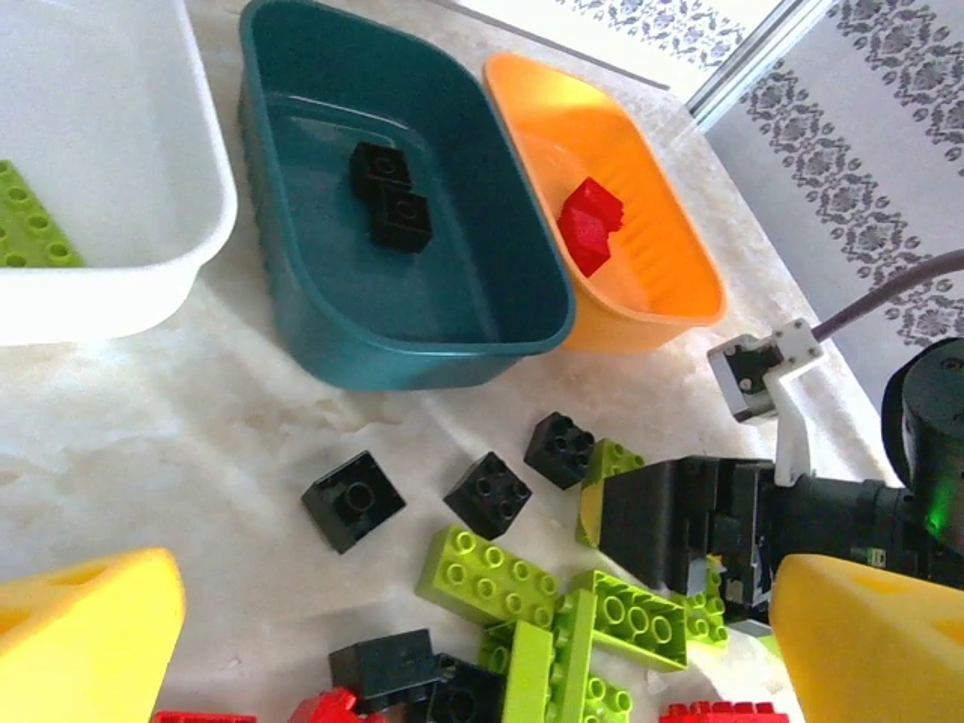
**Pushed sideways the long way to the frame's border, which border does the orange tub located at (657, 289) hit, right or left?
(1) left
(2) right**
1

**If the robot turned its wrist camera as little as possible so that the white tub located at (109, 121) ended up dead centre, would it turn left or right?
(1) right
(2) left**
2

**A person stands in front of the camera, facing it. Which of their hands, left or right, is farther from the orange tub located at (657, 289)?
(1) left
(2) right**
2

